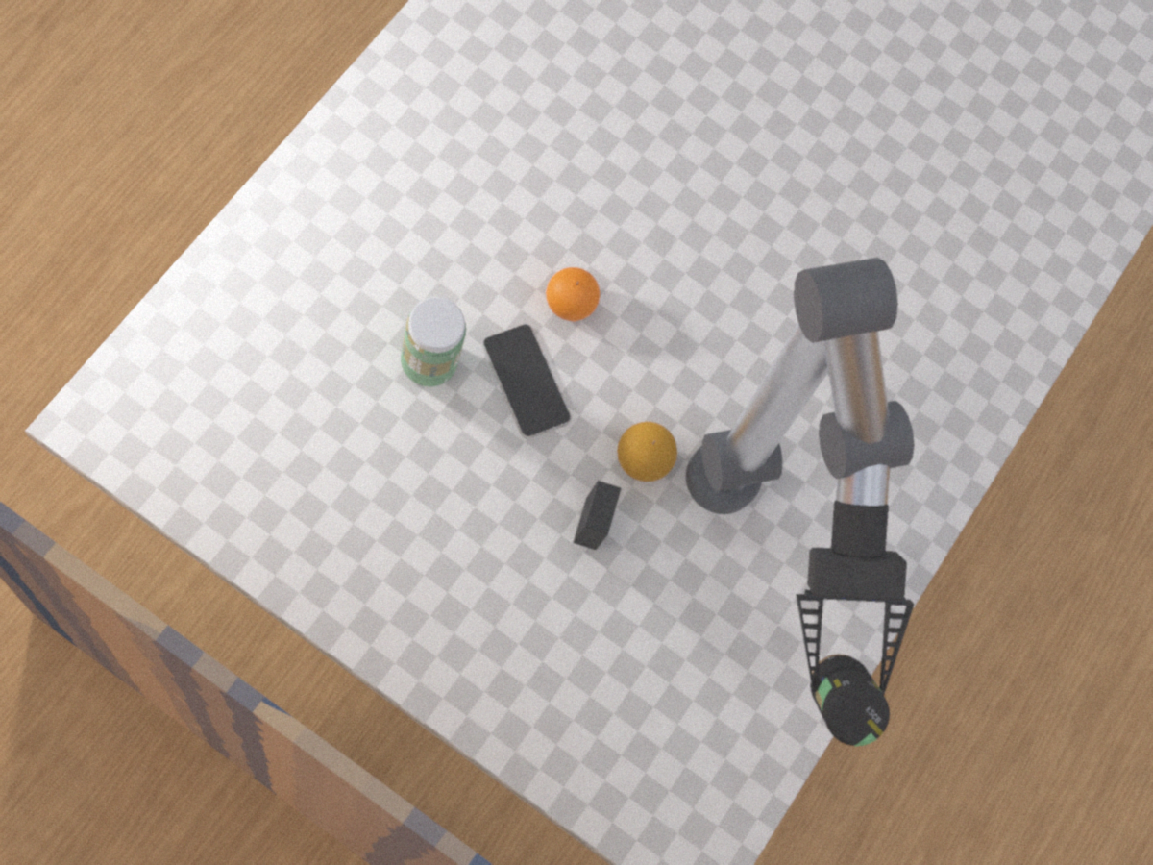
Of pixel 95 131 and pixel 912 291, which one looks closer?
pixel 912 291

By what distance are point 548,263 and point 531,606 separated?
48.0 centimetres

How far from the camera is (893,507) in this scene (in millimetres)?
2191

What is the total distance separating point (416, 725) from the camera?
2.696 m

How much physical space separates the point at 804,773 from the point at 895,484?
1.366 ft

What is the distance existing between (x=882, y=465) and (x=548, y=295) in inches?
22.62

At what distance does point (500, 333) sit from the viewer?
216.5 cm

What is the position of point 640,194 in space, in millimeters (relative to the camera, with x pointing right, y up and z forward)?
(90, 336, 2268)

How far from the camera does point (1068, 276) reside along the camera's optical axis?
2341 millimetres

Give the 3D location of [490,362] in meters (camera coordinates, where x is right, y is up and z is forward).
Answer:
(-0.115, 0.093, 2.151)

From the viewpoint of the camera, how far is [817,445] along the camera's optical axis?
7.218 feet

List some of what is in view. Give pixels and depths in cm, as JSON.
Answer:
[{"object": "phone", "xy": [526, 381], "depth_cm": 215.1}, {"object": "box", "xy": [597, 515], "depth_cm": 202.3}]

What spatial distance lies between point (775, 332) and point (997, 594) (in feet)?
3.128

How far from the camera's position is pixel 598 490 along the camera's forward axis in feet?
6.670

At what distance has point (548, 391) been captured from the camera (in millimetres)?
2151

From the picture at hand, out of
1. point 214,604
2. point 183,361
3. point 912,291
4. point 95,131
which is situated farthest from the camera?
point 95,131

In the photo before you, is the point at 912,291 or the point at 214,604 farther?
the point at 214,604

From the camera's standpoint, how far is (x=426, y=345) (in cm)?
199.8
